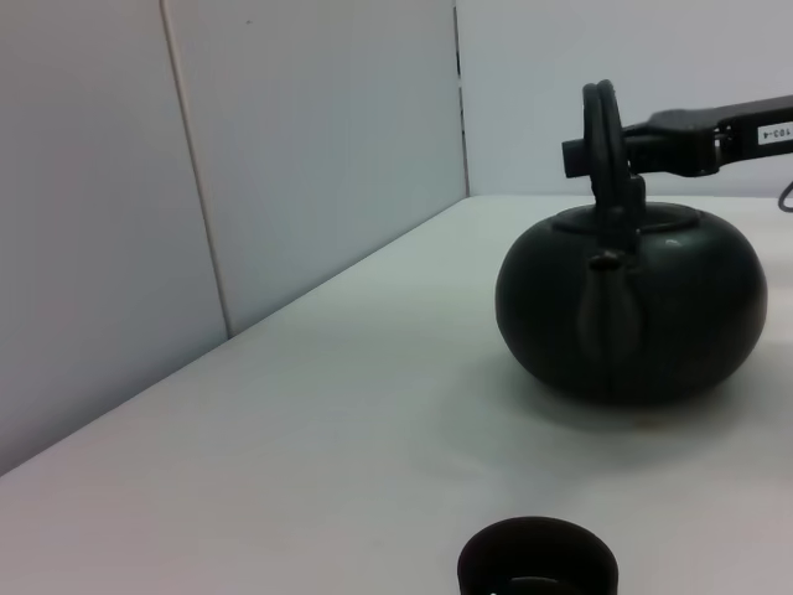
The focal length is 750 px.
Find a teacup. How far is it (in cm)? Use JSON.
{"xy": [537, 568], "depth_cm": 26.9}
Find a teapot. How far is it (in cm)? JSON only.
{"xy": [633, 299], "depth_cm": 34.4}
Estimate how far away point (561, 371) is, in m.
0.375
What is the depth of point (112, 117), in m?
0.440
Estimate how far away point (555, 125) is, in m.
0.775
